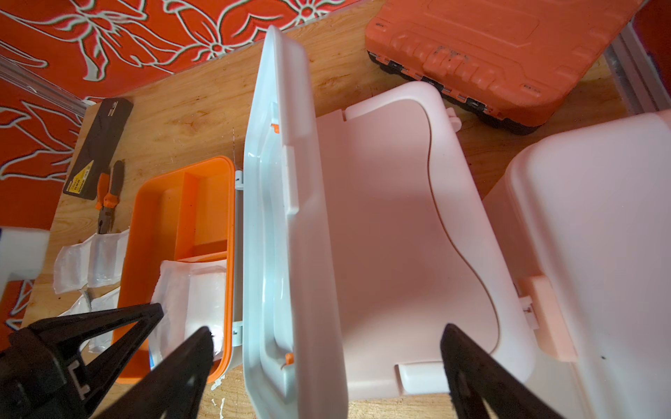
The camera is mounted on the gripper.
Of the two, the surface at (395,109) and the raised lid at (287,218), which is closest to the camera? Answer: The raised lid at (287,218).
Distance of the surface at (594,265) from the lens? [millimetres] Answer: 130 mm.
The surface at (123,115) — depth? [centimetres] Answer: 60.9 cm.
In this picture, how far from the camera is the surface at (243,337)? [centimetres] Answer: 21.5 cm.
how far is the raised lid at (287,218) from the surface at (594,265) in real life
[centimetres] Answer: 17.0 cm.
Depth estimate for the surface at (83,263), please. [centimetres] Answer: 49.7 cm.
